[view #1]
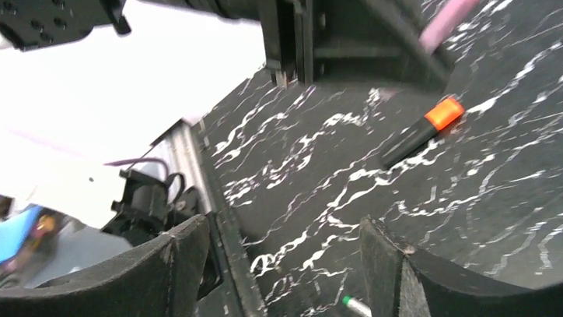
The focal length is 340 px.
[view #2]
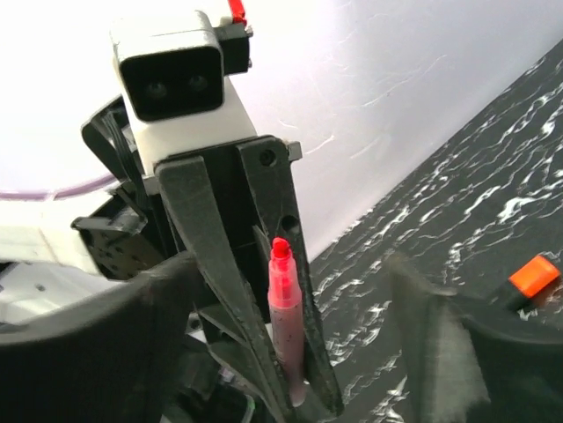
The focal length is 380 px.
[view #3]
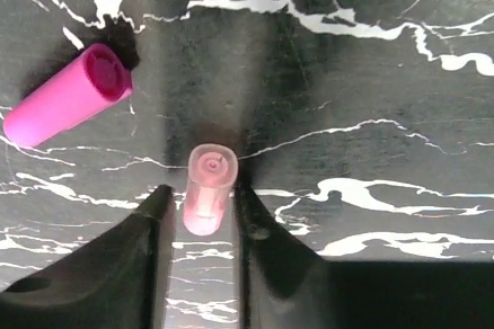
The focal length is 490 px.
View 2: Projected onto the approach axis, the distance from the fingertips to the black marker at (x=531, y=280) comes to 8.3 centimeters.
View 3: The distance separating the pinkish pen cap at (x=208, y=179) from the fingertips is 2.0 centimeters.
